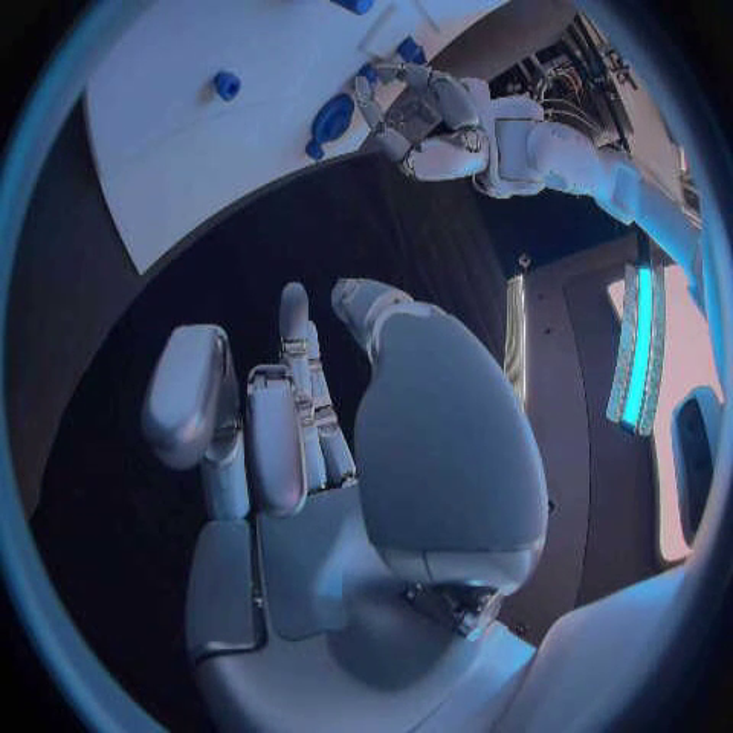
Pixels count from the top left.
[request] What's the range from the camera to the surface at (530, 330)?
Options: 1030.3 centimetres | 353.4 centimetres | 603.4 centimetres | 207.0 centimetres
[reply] 207.0 centimetres
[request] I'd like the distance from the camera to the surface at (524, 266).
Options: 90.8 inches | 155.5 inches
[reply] 90.8 inches
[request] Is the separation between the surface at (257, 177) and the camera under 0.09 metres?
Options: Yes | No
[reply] No
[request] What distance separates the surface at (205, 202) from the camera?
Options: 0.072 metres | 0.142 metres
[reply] 0.142 metres
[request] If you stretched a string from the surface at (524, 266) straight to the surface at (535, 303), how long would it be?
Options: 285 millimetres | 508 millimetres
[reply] 508 millimetres
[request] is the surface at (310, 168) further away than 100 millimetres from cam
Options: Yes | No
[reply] Yes
